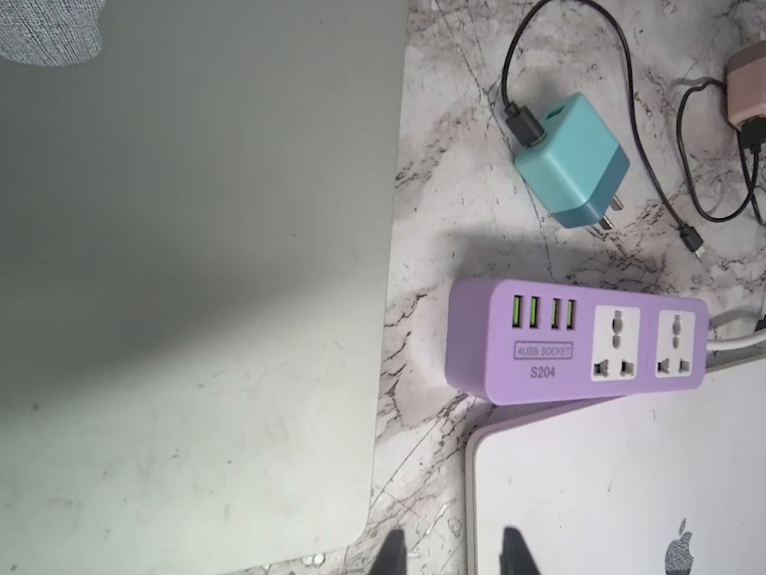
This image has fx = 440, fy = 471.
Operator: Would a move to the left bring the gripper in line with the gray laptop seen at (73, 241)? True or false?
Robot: true
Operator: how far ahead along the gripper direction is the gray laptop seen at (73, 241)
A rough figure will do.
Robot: 2 in.
